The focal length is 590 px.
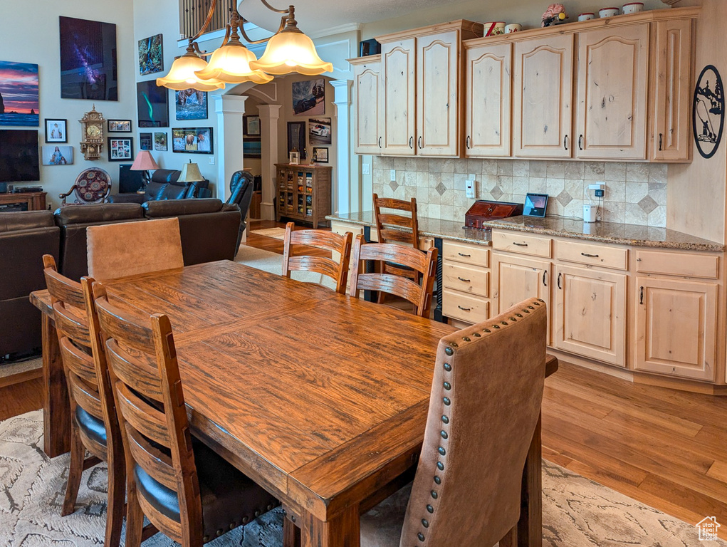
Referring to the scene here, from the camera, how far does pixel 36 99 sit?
925 centimetres

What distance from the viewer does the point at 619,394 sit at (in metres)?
3.42

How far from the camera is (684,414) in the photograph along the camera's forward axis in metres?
3.16

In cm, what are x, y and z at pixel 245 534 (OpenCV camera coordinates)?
(-44, 97, 221)

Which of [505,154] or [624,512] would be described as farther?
[505,154]

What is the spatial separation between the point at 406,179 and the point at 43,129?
686cm

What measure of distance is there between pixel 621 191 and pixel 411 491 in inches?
131

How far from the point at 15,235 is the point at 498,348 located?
3612 millimetres

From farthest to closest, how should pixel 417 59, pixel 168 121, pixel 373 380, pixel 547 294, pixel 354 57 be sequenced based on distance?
1. pixel 168 121
2. pixel 354 57
3. pixel 417 59
4. pixel 547 294
5. pixel 373 380

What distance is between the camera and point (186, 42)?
348 inches

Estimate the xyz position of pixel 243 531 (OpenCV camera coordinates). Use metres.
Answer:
(-0.45, 0.97, 2.23)

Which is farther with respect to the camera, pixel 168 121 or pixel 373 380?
pixel 168 121

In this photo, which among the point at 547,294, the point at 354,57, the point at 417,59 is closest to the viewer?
the point at 547,294

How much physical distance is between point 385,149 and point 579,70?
182cm

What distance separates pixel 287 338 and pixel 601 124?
2.76 meters

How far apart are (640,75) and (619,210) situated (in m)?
0.90

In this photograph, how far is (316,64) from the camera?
242 cm

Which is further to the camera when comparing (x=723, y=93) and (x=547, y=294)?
(x=547, y=294)

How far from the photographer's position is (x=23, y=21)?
9.06 metres

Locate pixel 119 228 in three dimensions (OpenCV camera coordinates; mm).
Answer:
(-1246, -231, 3020)

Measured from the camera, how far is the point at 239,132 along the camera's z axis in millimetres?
8578

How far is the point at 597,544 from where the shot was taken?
2.13 metres

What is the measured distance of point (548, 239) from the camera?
3812 mm
